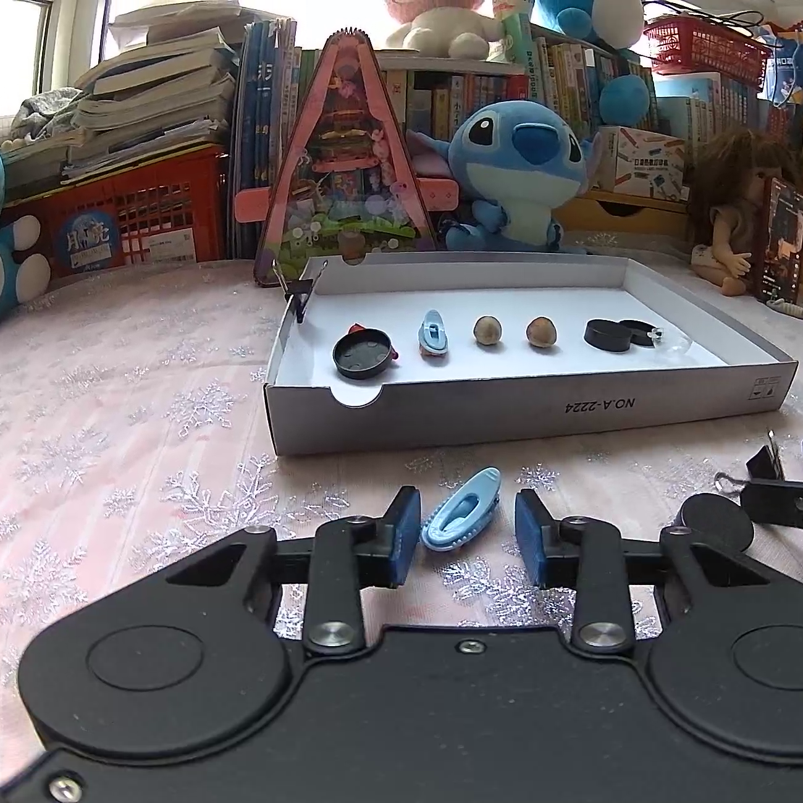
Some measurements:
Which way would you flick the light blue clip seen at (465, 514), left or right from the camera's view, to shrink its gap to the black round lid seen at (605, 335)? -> Right
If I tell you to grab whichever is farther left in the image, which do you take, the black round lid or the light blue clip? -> The light blue clip
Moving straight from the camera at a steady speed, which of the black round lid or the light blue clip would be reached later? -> The black round lid
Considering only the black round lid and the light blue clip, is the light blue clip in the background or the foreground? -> The foreground
